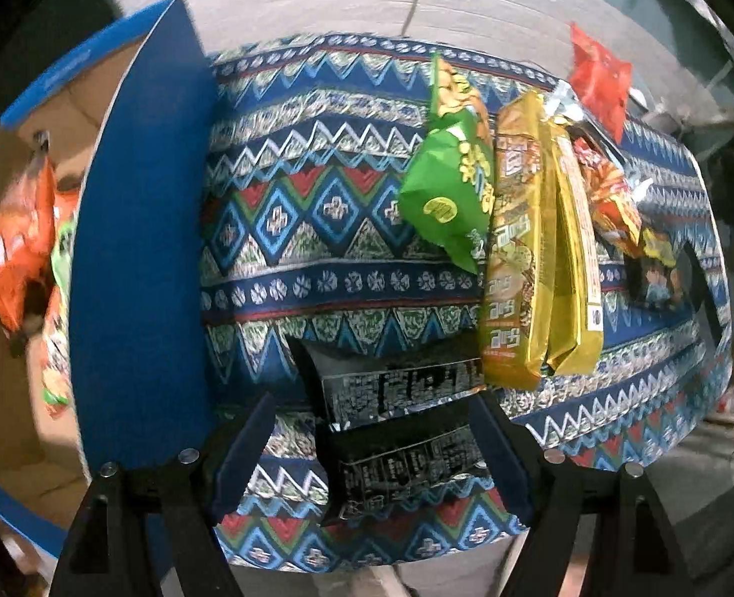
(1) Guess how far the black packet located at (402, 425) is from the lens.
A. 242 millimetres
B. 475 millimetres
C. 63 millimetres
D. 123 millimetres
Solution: D
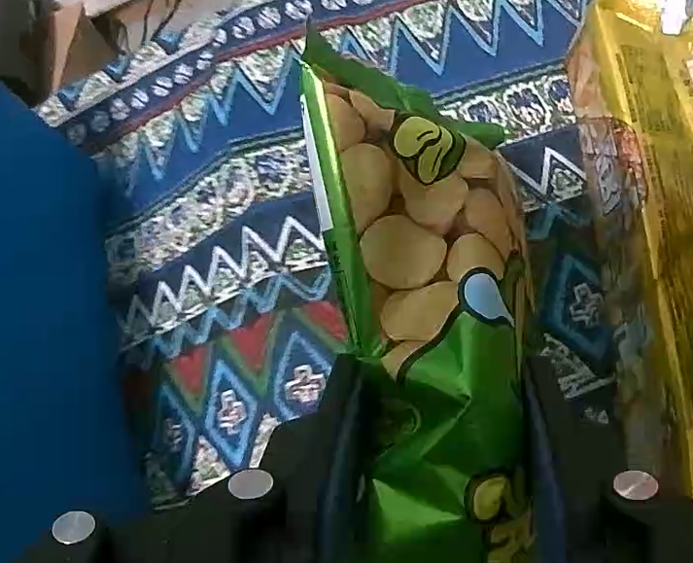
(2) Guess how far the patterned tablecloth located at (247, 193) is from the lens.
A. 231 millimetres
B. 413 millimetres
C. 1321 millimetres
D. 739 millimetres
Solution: A
